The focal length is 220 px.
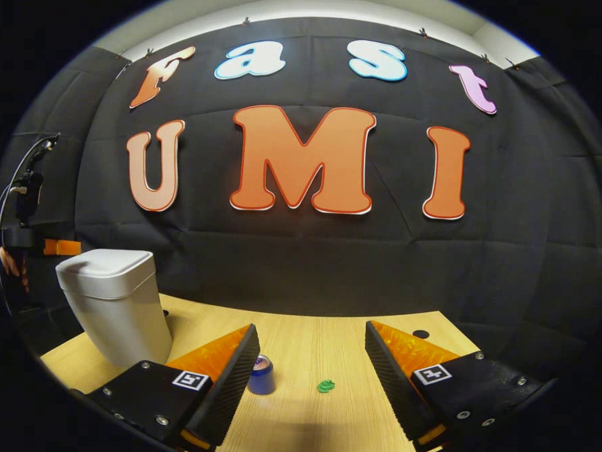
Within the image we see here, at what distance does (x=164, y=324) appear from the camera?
1.404 feet

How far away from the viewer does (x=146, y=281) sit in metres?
0.381

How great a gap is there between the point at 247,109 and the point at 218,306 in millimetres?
748

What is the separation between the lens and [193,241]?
24.39 inches

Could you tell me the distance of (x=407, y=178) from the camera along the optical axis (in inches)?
21.91

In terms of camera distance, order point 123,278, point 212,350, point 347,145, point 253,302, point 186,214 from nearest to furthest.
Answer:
point 212,350
point 123,278
point 347,145
point 186,214
point 253,302

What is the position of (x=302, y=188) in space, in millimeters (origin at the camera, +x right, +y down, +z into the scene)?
(4, -114, 567)

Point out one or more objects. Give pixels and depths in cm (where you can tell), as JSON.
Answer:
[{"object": "can", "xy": [262, 377], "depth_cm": 29.5}, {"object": "small green scrap", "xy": [325, 386], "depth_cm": 34.7}, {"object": "bin", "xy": [115, 300]}]

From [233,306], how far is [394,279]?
0.557 m

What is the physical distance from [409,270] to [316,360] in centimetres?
42.4

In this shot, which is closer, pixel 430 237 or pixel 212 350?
pixel 212 350

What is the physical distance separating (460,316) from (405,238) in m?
0.554

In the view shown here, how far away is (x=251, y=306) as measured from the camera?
0.679m

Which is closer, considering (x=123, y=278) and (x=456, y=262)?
(x=123, y=278)

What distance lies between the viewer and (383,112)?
0.526 metres

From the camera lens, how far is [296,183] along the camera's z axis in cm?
56.5

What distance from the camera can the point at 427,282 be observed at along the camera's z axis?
0.631 meters

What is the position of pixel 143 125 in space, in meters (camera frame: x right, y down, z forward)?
(-0.577, -0.425, 0.547)
